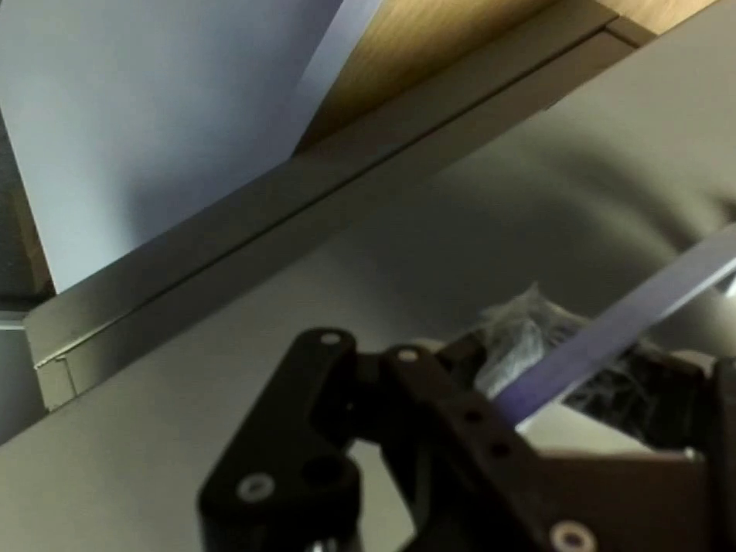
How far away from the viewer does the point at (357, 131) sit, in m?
About 0.334m

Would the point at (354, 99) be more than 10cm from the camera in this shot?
Yes

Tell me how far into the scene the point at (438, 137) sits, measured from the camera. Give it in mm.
About 315mm

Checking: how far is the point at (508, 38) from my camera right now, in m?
About 0.344m

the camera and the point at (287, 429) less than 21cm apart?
Yes

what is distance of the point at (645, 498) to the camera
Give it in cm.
About 8.3cm

